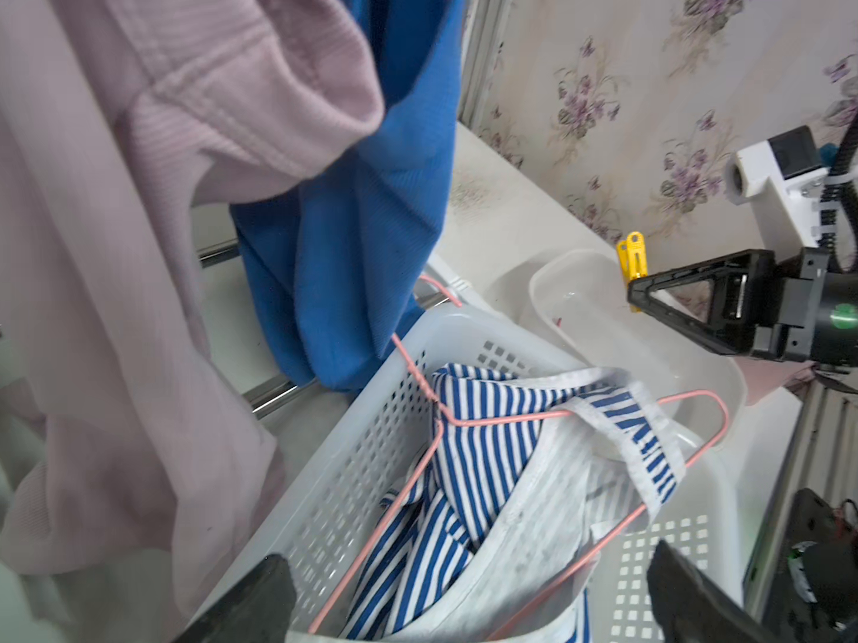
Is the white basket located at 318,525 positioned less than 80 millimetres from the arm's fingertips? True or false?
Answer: false
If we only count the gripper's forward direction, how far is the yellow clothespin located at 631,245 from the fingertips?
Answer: 228 millimetres along the approach axis.
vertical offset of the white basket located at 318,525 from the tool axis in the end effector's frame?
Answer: You'd move 105 millimetres down.
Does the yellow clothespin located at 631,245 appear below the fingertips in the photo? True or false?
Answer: False.
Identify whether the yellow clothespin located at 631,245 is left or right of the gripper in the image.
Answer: I'd say right.
